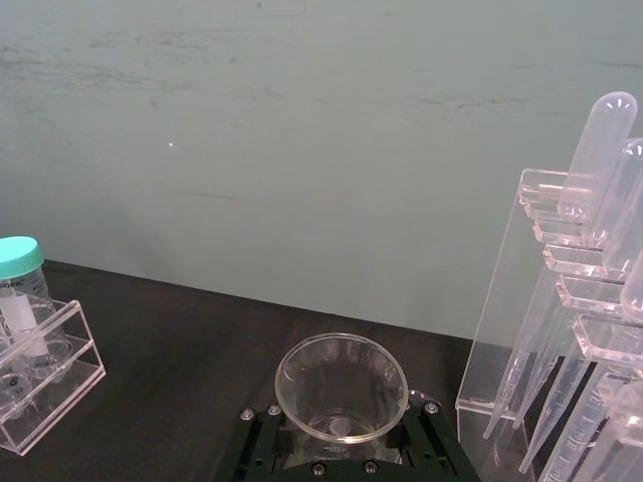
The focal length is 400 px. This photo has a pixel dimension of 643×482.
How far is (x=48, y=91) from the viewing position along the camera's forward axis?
67.2 cm

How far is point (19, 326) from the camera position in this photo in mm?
259

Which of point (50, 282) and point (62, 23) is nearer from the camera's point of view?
point (50, 282)

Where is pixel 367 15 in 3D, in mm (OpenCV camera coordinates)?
(59, -281, 487)

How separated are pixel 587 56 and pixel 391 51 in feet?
0.732

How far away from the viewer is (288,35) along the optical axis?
0.524m

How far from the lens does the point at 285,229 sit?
0.693 meters

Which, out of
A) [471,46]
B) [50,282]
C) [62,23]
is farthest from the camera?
[62,23]

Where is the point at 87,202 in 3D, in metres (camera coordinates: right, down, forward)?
(-0.459, -0.078, 0.777)

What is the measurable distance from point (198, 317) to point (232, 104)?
1.172 feet

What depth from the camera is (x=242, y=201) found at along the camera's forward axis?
685 mm

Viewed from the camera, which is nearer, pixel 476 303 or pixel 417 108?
pixel 417 108

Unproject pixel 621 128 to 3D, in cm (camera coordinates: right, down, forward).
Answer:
(11.5, -4.4, 15.0)

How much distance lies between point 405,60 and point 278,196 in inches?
11.18

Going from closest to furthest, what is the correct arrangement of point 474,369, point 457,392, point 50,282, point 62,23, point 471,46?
point 474,369
point 457,392
point 50,282
point 471,46
point 62,23

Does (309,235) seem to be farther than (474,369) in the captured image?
Yes

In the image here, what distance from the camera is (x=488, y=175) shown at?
0.545m

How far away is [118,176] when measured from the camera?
2.384 feet

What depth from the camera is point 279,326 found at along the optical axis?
14.52 inches

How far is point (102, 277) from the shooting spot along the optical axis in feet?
1.402

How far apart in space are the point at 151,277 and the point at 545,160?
29.78 inches

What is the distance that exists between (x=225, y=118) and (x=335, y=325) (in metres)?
0.398

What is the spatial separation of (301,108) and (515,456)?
0.483 metres
